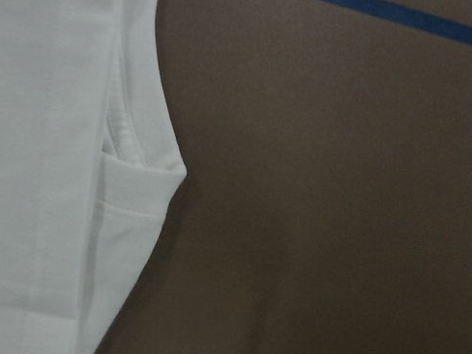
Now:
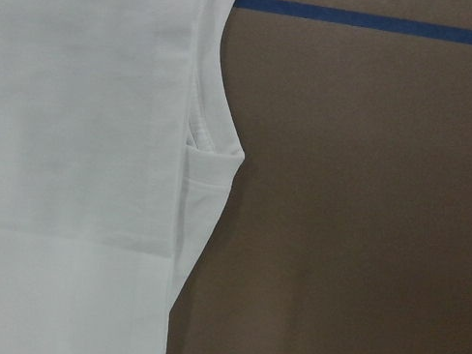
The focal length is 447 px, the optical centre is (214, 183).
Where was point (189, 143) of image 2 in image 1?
[106, 150]
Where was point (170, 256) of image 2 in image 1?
[73, 317]
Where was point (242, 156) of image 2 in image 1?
[182, 172]
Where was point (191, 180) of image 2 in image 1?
[107, 204]
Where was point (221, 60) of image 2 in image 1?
[157, 32]
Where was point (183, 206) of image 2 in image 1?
[95, 242]
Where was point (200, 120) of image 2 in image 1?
[124, 116]
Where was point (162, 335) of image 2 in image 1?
out of view
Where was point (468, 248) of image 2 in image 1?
[454, 293]
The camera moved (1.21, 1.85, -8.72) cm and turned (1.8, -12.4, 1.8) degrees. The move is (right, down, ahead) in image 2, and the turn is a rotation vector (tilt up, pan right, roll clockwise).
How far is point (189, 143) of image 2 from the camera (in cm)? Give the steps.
Match in image 1: (106, 150)
Lens distortion: small
With the camera's turn undone = (106, 150) rotated by (-1.8, 12.4, -1.8) degrees = (204, 167)
Parallax in y = 167 - 143 = 24 px
Pixels from centre = 167 - 183 = -16 px
Depth = (focal length * move down - pixels from centre * move ahead) / parallax = (447 * 1.85 - (-16) * (-8.72)) / 24 = (826.95 - 139.52) / 24 = 687.43 / 24 = 28.6 cm
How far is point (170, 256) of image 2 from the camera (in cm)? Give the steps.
Match in image 1: (73, 317)
Lens distortion: small
With the camera's turn undone = (73, 317) rotated by (-1.8, 12.4, -1.8) degrees = (177, 329)
Parallax in y = 329 - 256 = 73 px
Pixels from centre = 329 - 183 = 146 px
Depth = (focal length * move down - pixels from centre * move ahead) / parallax = (447 * 1.85 - 146 * (-8.72)) / 73 = (826.95 - (-1273.12)) / 73 = 2100.07 / 73 = 28.8 cm
